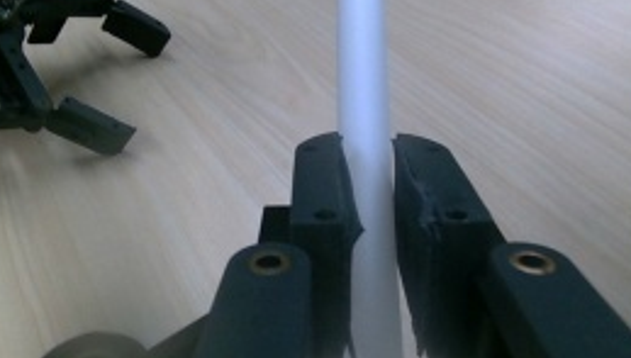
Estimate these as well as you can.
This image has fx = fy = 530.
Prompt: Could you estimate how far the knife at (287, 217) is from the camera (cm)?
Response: I don't see the knife anywhere in the frame.

Prompt: At which pixel can you see a white stick, and how far away, in cm?
Response: (361, 86), 12.3cm

